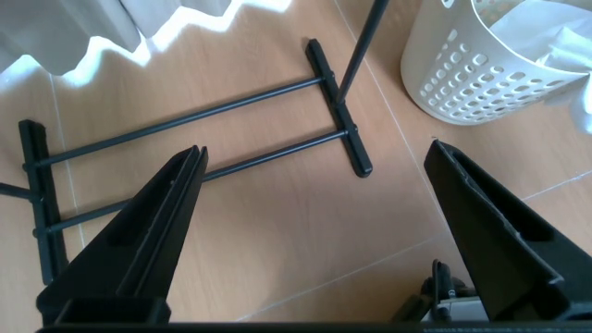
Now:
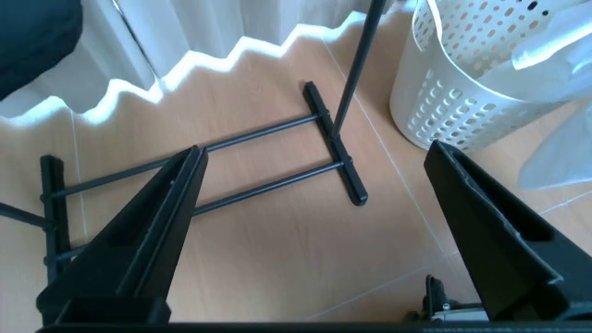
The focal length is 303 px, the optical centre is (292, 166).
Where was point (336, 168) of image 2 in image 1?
[339, 137]
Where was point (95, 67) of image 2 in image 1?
[72, 22]
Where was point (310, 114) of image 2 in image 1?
[313, 76]
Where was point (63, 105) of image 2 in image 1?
[38, 66]
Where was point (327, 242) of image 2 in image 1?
[329, 216]
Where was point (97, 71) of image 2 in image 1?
[75, 27]
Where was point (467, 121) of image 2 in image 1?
[489, 91]
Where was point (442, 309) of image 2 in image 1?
[448, 296]
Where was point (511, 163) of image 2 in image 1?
[527, 134]
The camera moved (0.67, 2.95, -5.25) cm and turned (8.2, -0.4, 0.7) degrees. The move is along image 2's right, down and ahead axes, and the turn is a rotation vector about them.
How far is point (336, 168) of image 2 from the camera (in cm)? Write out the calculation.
In image 1: (339, 137)
Lens distortion: small
Corrected for the turn = (339, 137) rotated by (-8.2, 0.4, -0.7) degrees = (341, 180)
Shift in y = 180 − 168 = 12 px
Pixels from centre = 180 − 166 = 14 px
Depth = (focal length × move down − pixels from centre × move ahead) ÷ shift = (303 × 2.95 − 14 × (-5.25)) ÷ 12 = (893.85 − (-73.5)) ÷ 12 = 967.35 ÷ 12 = 80.6 cm
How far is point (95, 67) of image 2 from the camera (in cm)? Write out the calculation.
In image 1: (72, 22)
Lens distortion: small
Corrected for the turn = (72, 22) rotated by (-8.2, 0.4, -0.7) degrees = (86, 75)
Shift in x = 86 − 95 = -9 px, too small to triangulate
Depth ≈ 78.7 cm
